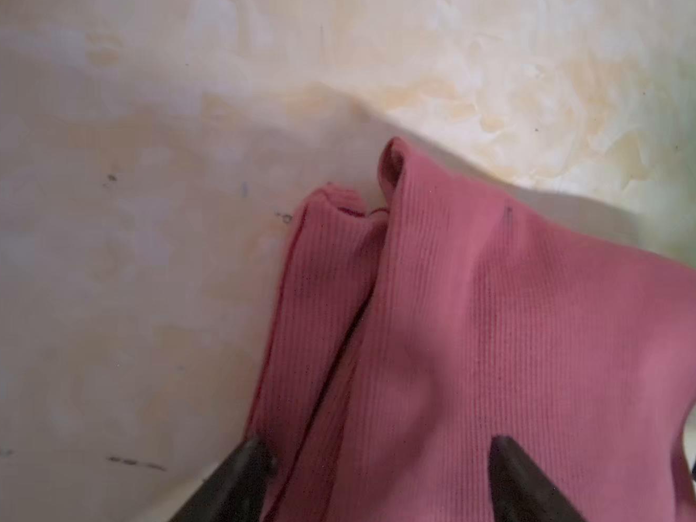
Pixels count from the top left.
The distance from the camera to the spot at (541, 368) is 11.6 centimetres.
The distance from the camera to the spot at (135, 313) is 9.9 centimetres.
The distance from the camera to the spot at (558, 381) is 11.8 centimetres.
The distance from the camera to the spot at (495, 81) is 15.2 centimetres.
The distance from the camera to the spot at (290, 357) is 10.3 centimetres.
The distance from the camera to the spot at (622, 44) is 19.2 centimetres.
